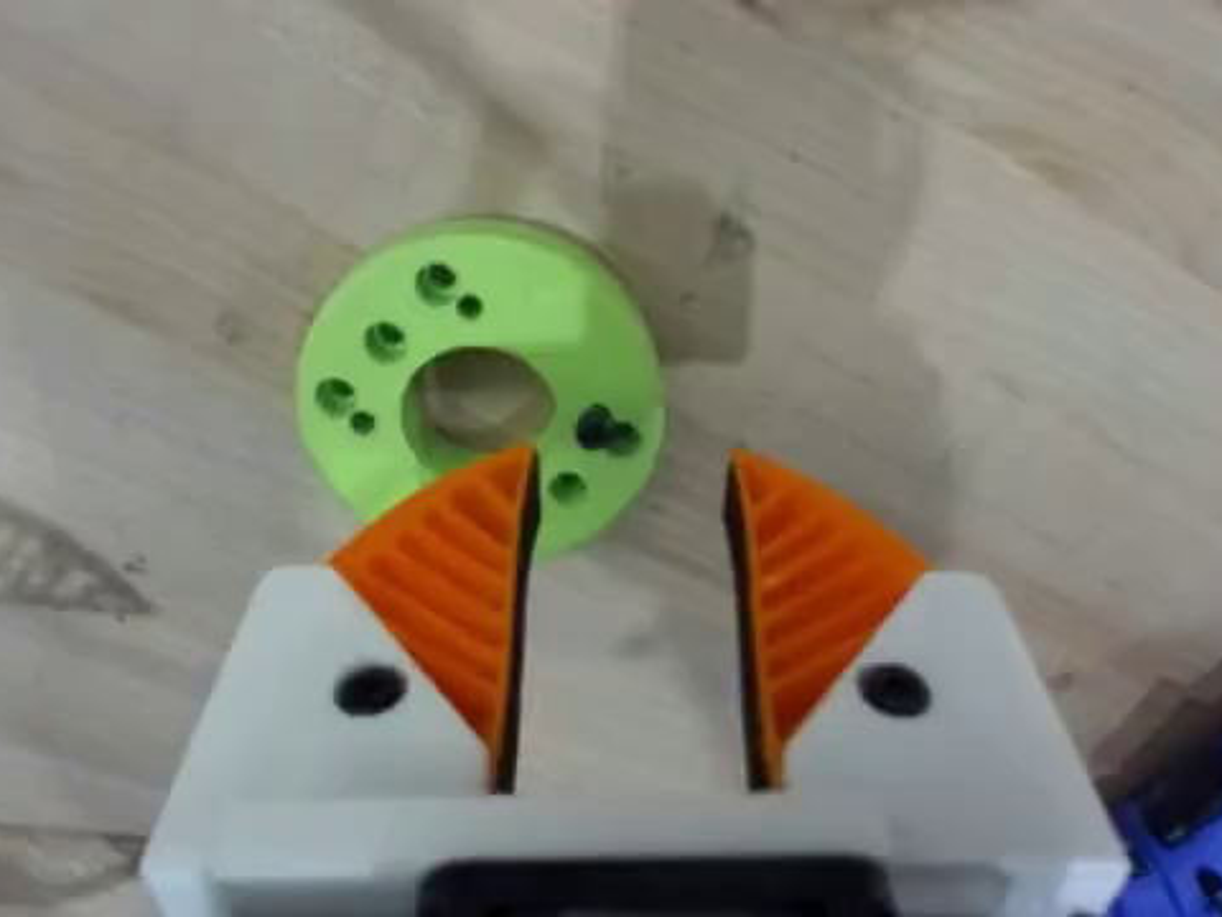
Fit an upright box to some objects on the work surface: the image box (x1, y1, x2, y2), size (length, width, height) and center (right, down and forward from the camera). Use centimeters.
green plastic ring: [295, 219, 664, 555], [8.5, 7.7, 2.2], [-3.0, -2.0, 22.7] cm

